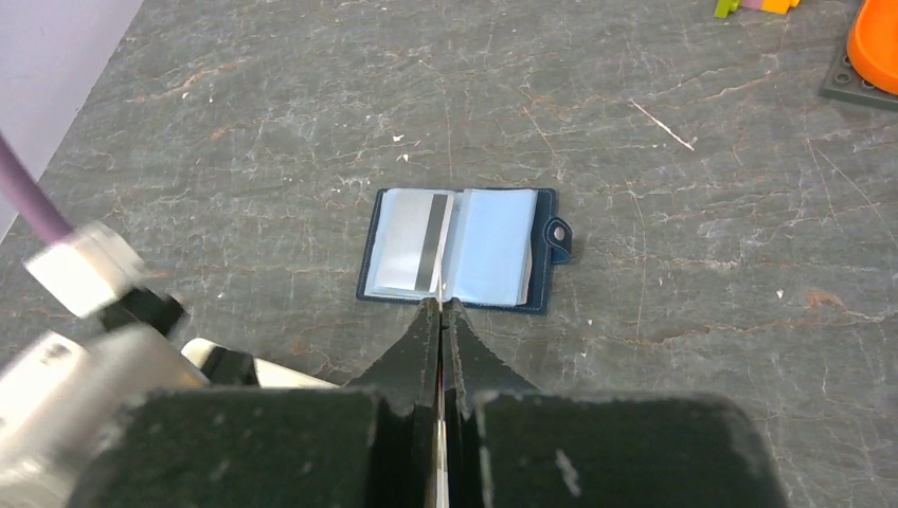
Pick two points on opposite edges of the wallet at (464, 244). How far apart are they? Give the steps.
Actual span ~ 17.1 cm
Edge pixels: (368, 237), (569, 253)
Span in pixels = sqrt((569 - 368)**2 + (253 - 237)**2) = 202 px
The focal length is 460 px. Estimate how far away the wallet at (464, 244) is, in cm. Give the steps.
Distance = focal length * actual span / span in pixels = 460 * 17.1 / 202 = 38.9 cm
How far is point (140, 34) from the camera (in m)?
0.638
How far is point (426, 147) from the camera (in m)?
0.425
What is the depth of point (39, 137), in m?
0.634
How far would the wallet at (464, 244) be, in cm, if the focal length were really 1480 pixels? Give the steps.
Distance = focal length * actual span / span in pixels = 1480 * 17.1 / 202 = 125.3 cm
